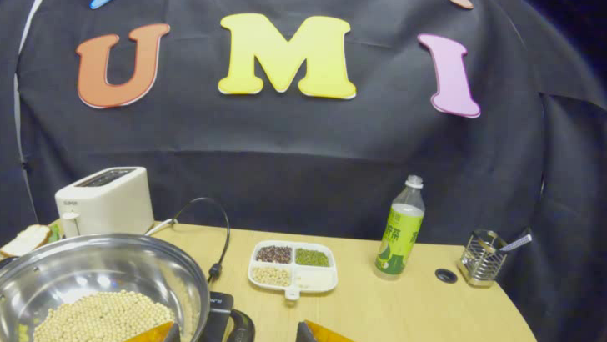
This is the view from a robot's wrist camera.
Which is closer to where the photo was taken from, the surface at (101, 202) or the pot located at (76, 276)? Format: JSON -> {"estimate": "pot located at (76, 276)"}
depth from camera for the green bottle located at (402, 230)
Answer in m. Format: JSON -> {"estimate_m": 0.444}
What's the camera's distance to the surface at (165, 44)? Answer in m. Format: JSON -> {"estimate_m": 0.608}
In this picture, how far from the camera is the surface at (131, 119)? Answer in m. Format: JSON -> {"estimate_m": 0.631}
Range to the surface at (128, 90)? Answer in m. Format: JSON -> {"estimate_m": 0.613}
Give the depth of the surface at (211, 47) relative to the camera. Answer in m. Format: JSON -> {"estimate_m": 0.636}
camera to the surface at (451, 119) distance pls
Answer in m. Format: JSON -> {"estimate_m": 0.727}
